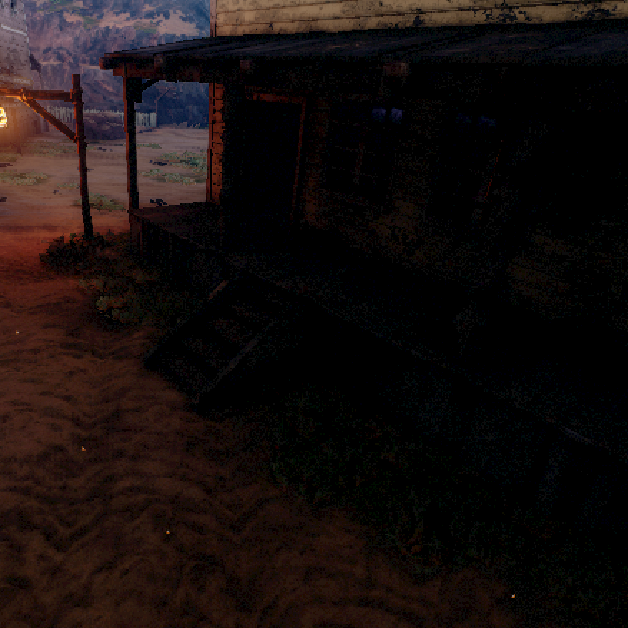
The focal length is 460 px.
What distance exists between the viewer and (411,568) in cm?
388

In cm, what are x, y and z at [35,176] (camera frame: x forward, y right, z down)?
(1489, -989, -486)

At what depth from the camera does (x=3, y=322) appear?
246 inches

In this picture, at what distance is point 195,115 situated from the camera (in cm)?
3438

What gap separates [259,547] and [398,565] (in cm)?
113

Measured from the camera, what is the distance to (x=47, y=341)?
5995 millimetres

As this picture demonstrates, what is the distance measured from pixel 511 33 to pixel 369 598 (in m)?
5.24

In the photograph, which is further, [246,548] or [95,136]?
[95,136]

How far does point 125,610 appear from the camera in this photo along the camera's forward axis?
124 inches

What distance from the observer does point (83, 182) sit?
8978mm

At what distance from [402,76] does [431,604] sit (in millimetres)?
4198

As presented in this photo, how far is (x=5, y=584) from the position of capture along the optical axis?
311cm

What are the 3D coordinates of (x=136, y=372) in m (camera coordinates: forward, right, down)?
(5.61, -2.29, 0.74)

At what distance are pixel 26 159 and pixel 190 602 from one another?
1927 cm

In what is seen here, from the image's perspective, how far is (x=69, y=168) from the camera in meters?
16.8

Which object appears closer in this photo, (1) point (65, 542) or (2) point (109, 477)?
(1) point (65, 542)

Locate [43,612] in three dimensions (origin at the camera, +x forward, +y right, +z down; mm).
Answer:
(3024, -1899, 2083)

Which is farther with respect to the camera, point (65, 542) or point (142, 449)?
point (142, 449)

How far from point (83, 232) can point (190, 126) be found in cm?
2714

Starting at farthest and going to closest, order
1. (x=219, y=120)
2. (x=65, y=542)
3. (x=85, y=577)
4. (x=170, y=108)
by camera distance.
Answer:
(x=170, y=108), (x=219, y=120), (x=65, y=542), (x=85, y=577)

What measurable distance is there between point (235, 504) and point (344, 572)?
1.07 metres

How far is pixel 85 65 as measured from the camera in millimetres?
34930

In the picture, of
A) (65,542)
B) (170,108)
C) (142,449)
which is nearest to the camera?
(65,542)
